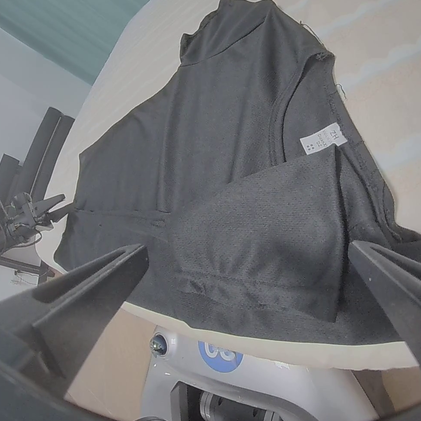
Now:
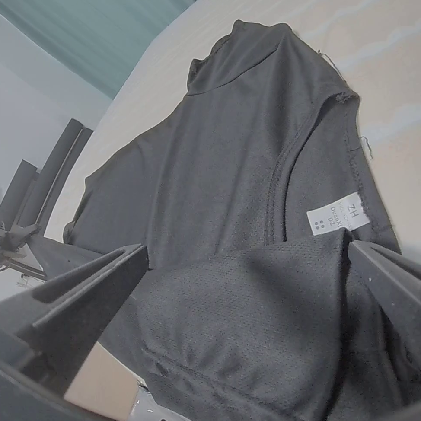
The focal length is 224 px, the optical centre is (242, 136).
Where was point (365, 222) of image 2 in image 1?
[344, 141]
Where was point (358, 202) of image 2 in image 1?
[338, 128]
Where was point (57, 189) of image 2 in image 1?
[41, 180]
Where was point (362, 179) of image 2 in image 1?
[339, 113]
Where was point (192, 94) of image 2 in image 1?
[186, 65]
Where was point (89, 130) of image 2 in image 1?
[69, 117]
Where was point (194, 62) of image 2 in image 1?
[184, 36]
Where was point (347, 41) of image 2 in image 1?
[324, 14]
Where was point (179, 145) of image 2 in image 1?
[180, 109]
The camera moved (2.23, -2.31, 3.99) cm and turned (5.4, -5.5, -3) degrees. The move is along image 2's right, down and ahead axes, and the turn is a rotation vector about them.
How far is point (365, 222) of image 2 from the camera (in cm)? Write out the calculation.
In image 1: (344, 141)
Lens distortion: too large to triangulate
Depth ≈ 10.5 cm
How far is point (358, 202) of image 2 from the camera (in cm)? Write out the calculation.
In image 1: (338, 128)
Lens distortion: too large to triangulate
Depth ≈ 11.3 cm
